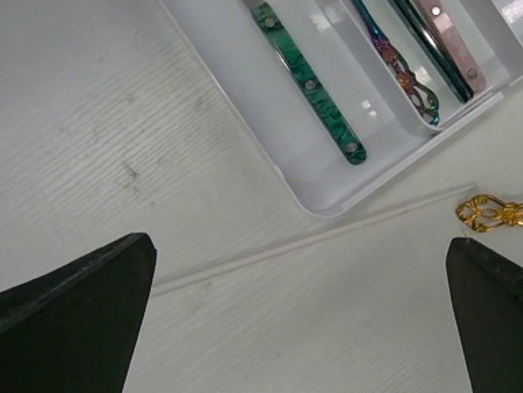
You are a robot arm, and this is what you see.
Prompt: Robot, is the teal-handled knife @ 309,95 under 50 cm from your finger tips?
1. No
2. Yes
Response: 2

